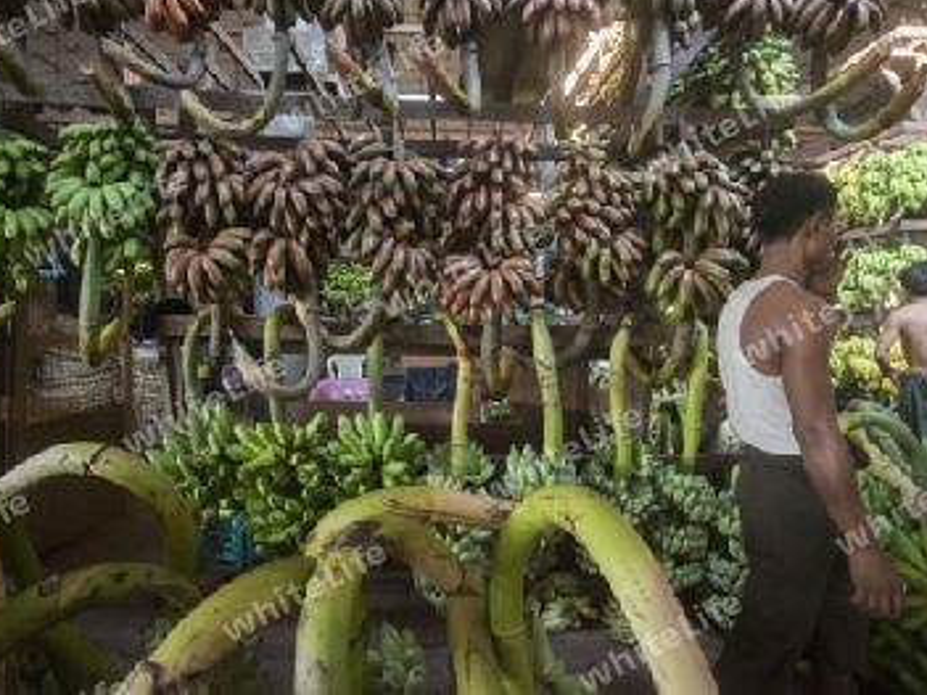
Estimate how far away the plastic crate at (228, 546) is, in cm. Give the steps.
Endpoints: (224, 513), (224, 574)
True size ≈ 20.6 cm
Apparent size = 574 − 513 = 61 px
Focal length ≈ 690 px
Depth = focal length × true size ÷ apparent size = 690 × 20.6 ÷ 61 = 233.0 cm
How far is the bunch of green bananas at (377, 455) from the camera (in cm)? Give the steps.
Endpoints: (327, 453), (426, 453)
True size ≈ 31.9 cm
Apparent size = 426 − 327 = 99 px
Depth = focal length × true size ÷ apparent size = 690 × 31.9 ÷ 99 = 222.3 cm
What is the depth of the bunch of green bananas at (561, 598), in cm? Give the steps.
Endpoints: (536, 607), (599, 607)
True size ≈ 20.3 cm
Apparent size = 599 − 536 = 63 px
Depth = focal length × true size ÷ apparent size = 690 × 20.3 ÷ 63 = 222.3 cm
